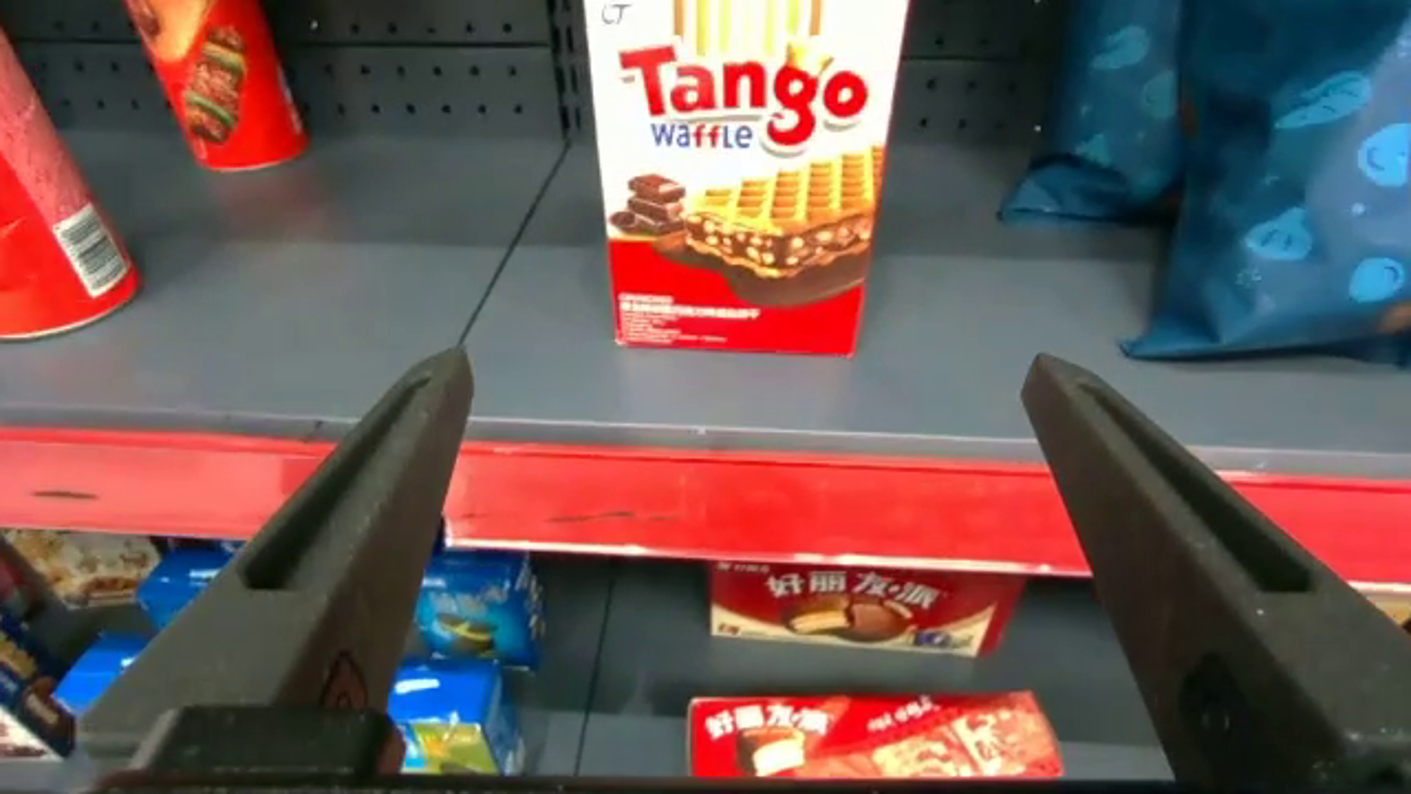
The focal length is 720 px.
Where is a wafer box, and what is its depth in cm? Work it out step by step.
Pixel: (746, 177)
Edge pixels: (600, 178), (882, 178)
Apparent size = 882 - 600 = 282 px
True size ≈ 10.9 cm
Distance from the camera = focal length · true size / apparent size = 720 · 10.9 / 282 = 27.8 cm
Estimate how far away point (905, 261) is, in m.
0.38
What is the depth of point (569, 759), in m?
0.63
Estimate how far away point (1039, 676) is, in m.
0.67
